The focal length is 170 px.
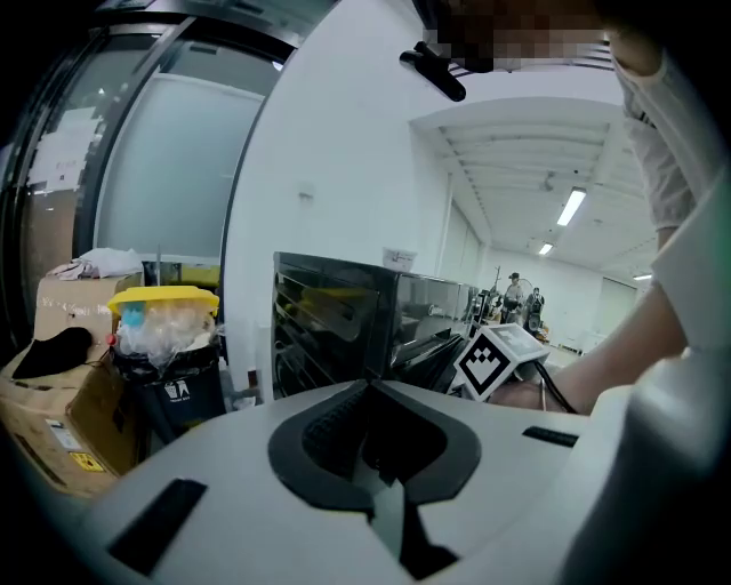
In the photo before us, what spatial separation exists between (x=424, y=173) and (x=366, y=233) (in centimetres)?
116.1

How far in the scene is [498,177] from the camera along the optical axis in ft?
6.501

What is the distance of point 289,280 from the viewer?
41.9 cm

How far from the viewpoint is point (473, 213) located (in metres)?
3.162

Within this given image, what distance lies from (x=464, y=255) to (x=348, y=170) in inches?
138.76

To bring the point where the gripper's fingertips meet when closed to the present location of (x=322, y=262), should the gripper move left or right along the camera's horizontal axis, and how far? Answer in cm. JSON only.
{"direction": "left", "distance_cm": 8.6}

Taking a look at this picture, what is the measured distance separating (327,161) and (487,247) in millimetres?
5830

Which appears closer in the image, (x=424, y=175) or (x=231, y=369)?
(x=231, y=369)

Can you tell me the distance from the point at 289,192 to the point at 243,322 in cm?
77.3

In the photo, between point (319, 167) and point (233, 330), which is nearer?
point (233, 330)

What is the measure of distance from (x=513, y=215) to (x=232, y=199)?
15.164 feet

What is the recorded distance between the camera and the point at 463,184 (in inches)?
93.62

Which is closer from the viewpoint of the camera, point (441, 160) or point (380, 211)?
point (380, 211)

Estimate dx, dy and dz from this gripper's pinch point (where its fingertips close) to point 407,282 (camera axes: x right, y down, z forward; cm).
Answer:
(4.3, -6.7, 10.0)

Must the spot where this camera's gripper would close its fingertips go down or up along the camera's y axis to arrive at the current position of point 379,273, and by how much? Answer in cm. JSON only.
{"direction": "up", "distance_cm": 7.9}

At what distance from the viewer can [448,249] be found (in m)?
2.827

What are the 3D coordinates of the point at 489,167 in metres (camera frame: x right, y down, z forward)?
(1.781, -1.826, 1.840)

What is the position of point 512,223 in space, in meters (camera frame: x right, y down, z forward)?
(3.519, -1.696, 3.248)

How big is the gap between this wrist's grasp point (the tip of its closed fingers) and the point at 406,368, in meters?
0.158

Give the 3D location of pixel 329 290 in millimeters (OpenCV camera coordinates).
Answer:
(-62, -5, 292)

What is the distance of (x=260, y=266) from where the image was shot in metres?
0.847

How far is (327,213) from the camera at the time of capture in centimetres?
103.8

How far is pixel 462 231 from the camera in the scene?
321.0 cm

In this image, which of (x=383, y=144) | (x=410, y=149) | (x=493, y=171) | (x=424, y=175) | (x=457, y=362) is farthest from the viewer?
(x=493, y=171)

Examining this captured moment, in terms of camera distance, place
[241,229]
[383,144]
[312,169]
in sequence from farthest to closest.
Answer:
[383,144] → [312,169] → [241,229]

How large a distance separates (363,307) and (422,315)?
89 mm

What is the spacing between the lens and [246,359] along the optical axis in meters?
0.874
